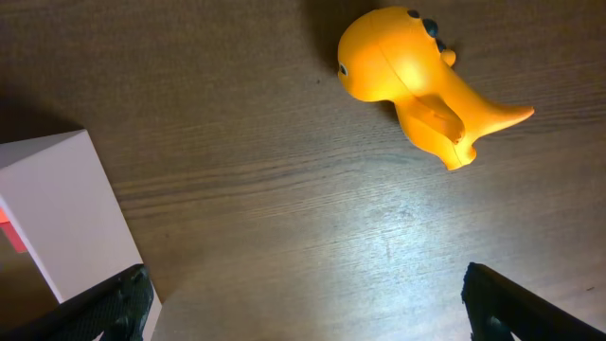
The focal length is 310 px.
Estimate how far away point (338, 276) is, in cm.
33.3
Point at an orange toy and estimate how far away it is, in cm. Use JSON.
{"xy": [396, 62], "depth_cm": 19.9}
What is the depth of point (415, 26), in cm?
19.4
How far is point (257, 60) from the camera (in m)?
0.245
